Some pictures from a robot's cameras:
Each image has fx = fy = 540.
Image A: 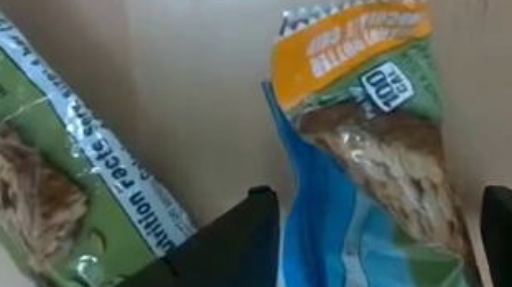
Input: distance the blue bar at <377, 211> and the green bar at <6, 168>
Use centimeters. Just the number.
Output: 6.9
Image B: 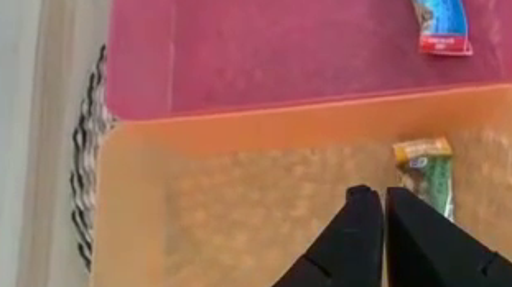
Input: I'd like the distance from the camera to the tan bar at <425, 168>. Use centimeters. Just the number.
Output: 30.9
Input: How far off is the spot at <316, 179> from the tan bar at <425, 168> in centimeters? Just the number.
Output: 7.6
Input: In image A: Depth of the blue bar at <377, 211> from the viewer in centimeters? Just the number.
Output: 9.0
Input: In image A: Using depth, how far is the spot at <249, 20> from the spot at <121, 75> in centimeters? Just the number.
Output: 2.9
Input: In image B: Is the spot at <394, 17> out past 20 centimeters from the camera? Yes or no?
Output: Yes.
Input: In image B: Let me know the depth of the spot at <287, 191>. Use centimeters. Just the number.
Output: 36.1
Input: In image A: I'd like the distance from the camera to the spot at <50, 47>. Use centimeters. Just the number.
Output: 11.7
